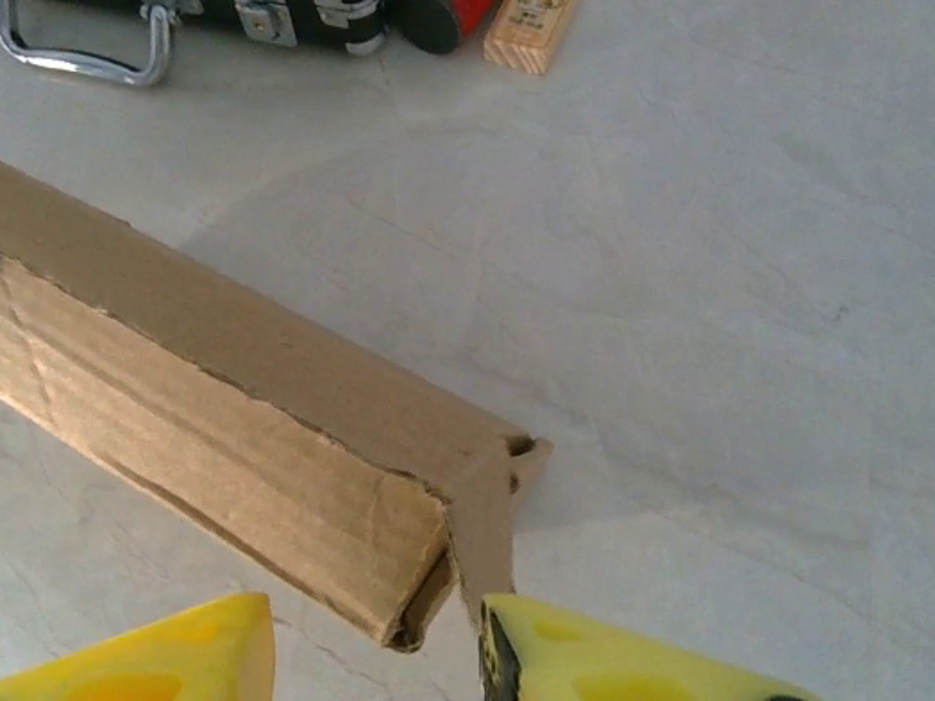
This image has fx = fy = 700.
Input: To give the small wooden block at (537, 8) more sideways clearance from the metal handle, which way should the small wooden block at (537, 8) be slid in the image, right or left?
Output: right
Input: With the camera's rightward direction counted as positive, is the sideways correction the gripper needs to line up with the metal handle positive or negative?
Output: negative
